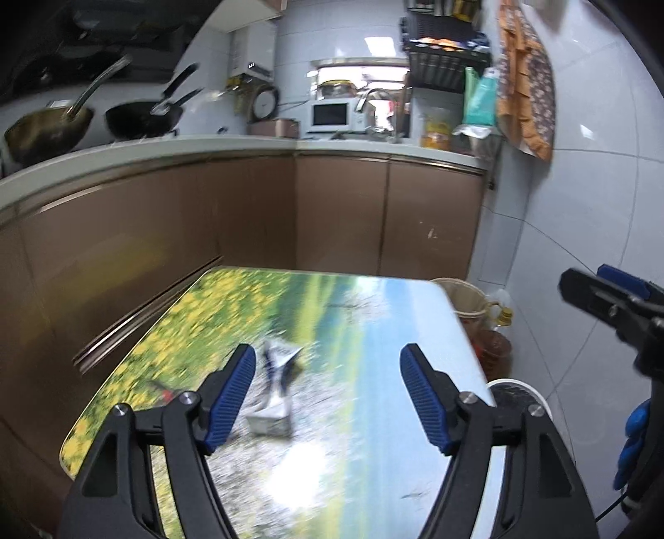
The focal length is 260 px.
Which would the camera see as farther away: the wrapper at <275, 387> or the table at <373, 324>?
The table
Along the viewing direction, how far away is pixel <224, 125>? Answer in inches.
51.2 inches
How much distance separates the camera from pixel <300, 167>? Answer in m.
1.179 meters
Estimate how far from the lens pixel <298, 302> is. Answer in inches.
19.9 inches
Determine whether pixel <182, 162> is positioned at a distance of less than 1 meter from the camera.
Yes
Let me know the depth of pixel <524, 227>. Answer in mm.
785 millimeters
